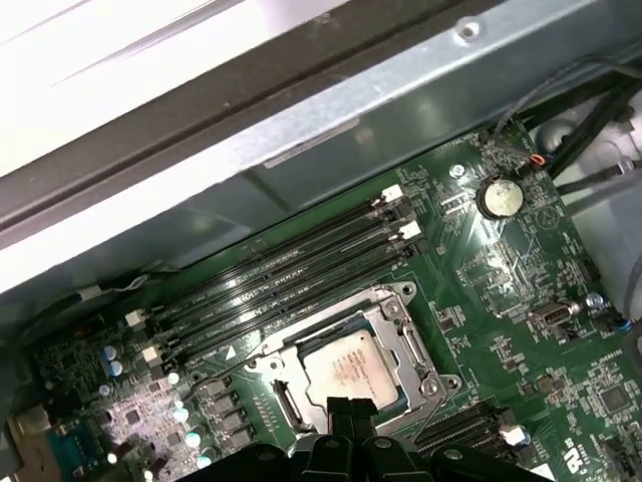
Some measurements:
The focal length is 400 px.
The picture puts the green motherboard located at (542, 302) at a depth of 21.2 centimetres.
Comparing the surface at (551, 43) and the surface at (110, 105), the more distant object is the surface at (110, 105).
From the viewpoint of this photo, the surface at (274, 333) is 21.7 centimetres away.
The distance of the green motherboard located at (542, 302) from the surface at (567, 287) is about 1.6 centimetres.
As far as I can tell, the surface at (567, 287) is 21.2 centimetres from the camera.
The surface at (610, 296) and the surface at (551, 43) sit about 16.1 centimetres from each other.
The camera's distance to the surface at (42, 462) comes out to 20.1 centimetres.
